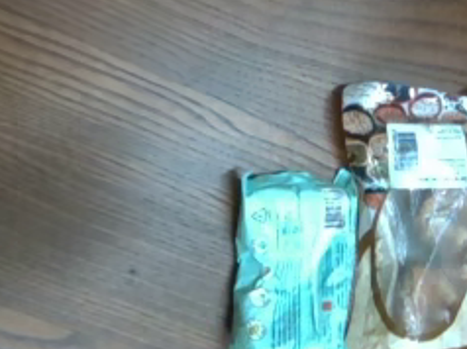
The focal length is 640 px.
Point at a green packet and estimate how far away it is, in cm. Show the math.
Location: (299, 208)
Edge pixels: (239, 269), (352, 274)
Size in the image = √((352 - 239)² + (274 - 269)²) = 113 px
Actual size ≈ 6.9 cm
Depth = focal length · actual size / size in the image = 640 · 6.9 / 113 = 39.1 cm
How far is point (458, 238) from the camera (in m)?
0.395
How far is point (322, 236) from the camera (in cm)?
38.7
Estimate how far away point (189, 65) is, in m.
0.388
